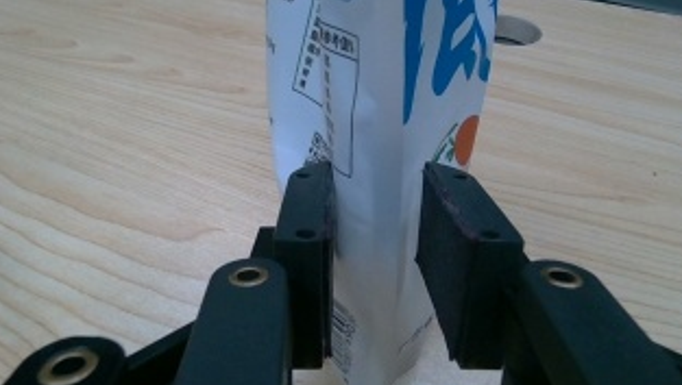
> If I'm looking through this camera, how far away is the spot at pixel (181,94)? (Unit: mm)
Roughly 269 millimeters
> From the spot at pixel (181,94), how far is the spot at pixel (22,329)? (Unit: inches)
Roughly 5.9 inches
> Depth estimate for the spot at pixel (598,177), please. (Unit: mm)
Roughly 222 millimeters
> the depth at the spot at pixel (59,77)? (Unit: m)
Roughly 0.282 meters
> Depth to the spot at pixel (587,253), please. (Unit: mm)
Roughly 189 millimeters
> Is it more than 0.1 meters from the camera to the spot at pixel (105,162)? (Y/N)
Y
